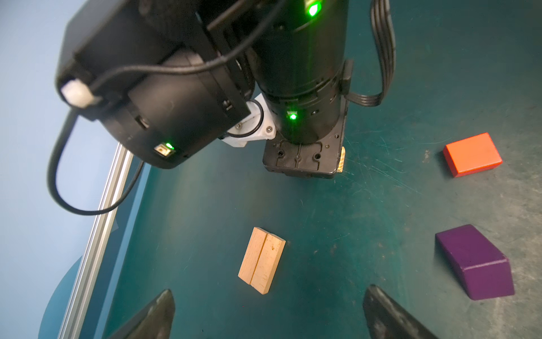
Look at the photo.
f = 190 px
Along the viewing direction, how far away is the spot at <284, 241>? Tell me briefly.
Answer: Looks like 269 mm.
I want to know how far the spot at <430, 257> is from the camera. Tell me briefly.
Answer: 191 mm, roughly.
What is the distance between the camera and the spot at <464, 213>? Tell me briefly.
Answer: Approximately 185 mm.
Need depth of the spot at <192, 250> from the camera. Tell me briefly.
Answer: About 371 mm from the camera.
